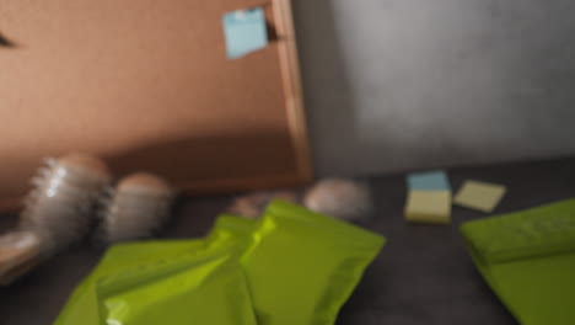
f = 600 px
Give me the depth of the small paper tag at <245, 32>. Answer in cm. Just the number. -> 100.5
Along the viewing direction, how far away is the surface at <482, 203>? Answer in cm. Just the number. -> 104.6
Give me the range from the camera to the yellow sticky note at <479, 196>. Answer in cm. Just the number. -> 106.2
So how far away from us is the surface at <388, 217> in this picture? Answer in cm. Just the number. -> 105.7
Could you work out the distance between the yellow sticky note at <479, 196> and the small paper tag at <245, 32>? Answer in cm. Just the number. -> 49.6
